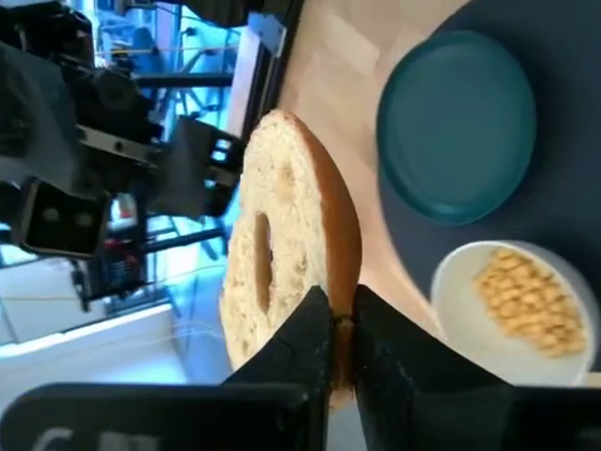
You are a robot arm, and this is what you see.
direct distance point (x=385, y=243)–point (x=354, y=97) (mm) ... 214
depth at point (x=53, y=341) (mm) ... 4562
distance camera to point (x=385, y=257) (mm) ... 597
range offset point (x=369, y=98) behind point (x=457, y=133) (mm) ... 119
